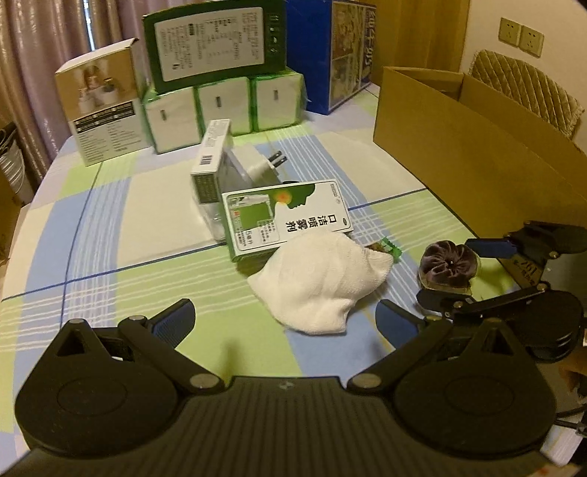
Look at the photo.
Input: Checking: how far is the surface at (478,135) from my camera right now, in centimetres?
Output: 23.2 cm
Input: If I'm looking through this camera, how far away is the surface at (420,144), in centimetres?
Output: 32.3 cm
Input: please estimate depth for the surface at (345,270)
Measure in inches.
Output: 7.8 in
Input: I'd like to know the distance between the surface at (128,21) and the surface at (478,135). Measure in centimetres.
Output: 140.3 cm
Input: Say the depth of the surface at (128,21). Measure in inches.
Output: 31.2 in
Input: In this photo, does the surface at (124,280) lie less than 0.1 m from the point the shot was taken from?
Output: No
